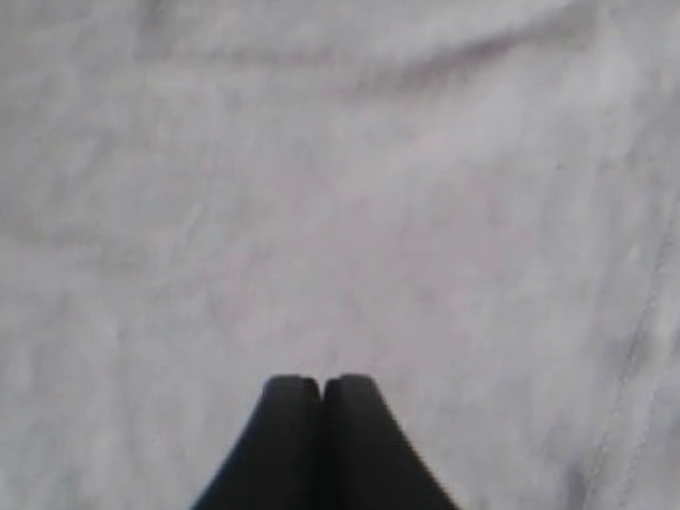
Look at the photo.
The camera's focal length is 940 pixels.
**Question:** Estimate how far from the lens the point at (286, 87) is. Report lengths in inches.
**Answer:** 8.8 in

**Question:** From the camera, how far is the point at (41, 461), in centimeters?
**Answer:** 23.9 cm

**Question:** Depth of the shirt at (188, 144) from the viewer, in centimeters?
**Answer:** 22.8 cm

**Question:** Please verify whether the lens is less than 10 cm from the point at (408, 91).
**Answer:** no

